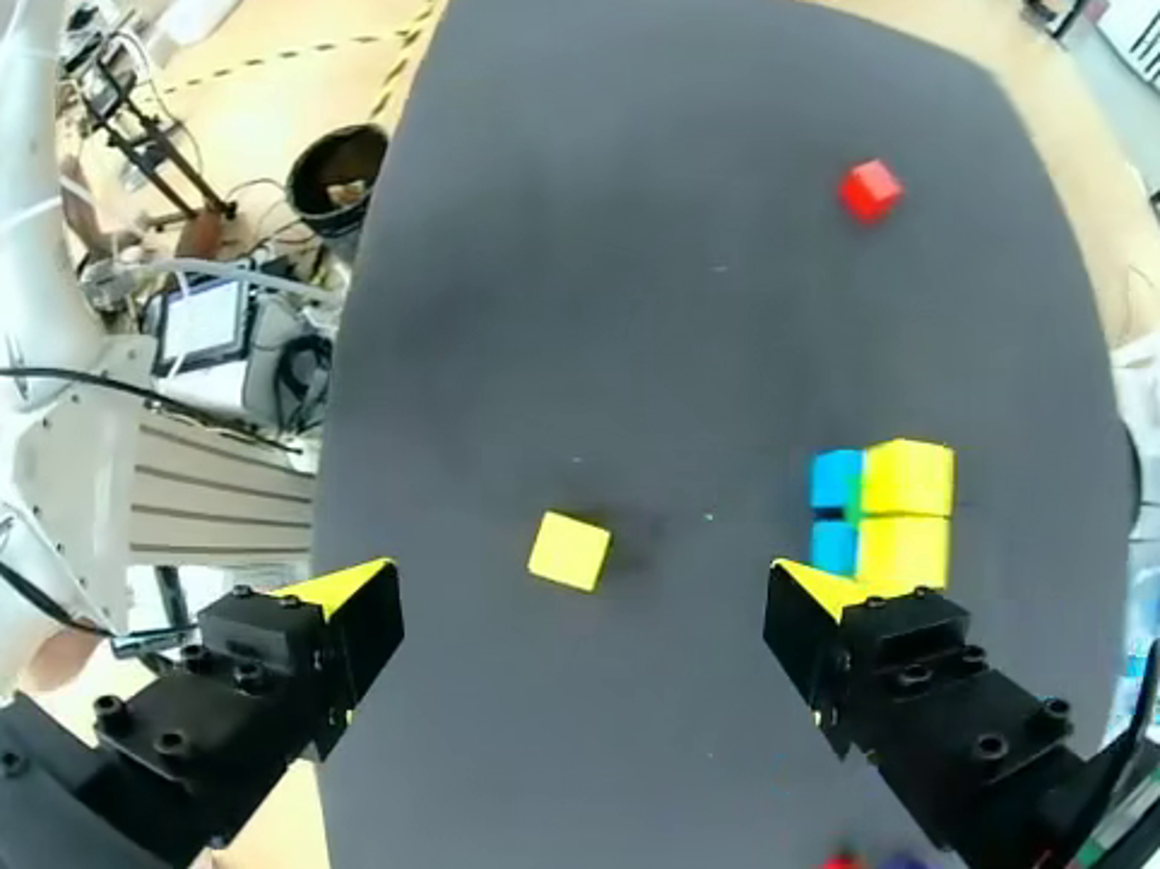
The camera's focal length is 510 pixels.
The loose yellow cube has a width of 3 centimetres.
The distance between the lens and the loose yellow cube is 23 centimetres.
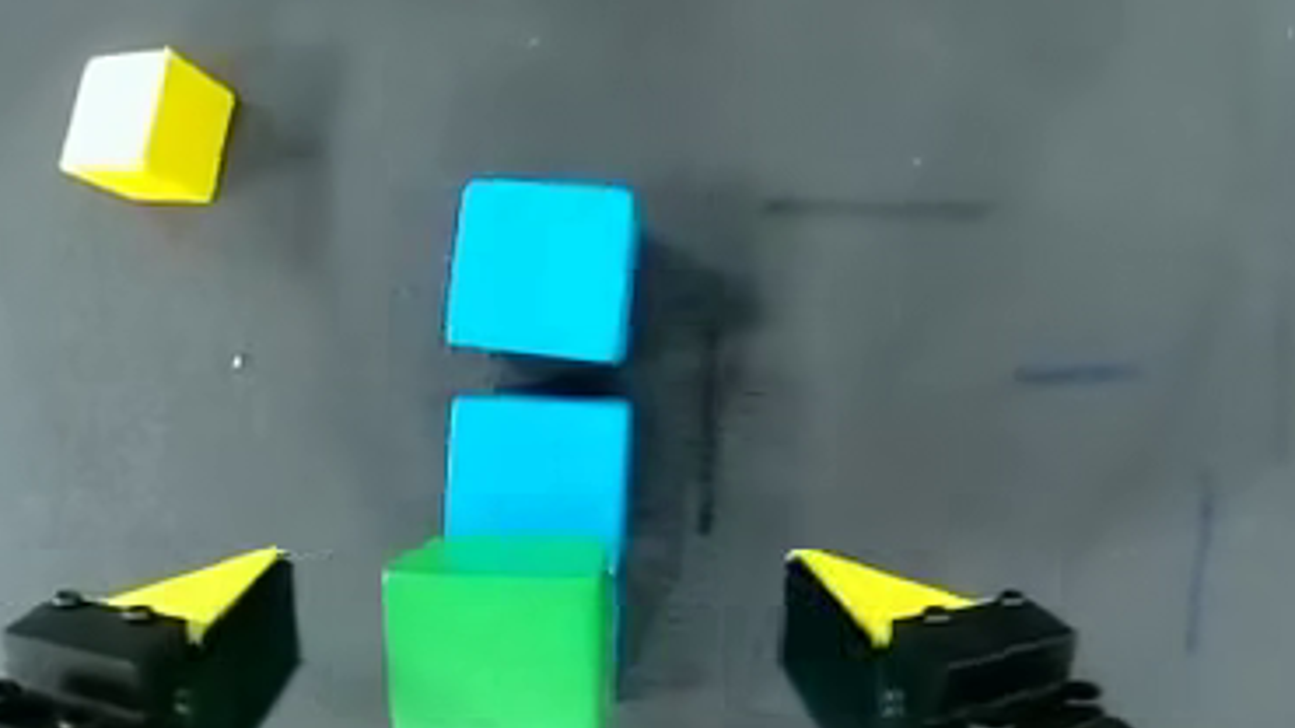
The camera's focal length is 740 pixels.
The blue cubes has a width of 3 centimetres.
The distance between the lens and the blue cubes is 13 centimetres.
